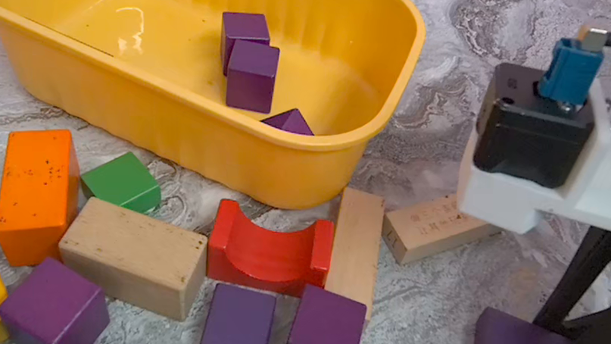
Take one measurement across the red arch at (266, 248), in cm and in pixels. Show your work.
Actual size ≈ 5.7 cm
Endpoints: (210, 237), (330, 262)
Size in the image = √((330 - 210)² + (262 - 237)²) = 123 px
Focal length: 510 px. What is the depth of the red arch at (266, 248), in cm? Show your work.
Depth = focal length · actual size / size in the image = 510 · 5.7 / 123 = 23.6 cm
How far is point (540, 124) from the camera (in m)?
0.162
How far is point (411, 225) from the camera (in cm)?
28.0
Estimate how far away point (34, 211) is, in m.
0.232
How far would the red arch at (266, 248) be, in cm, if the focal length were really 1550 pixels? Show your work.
Depth = focal length · actual size / size in the image = 1550 · 5.7 / 123 = 71.8 cm
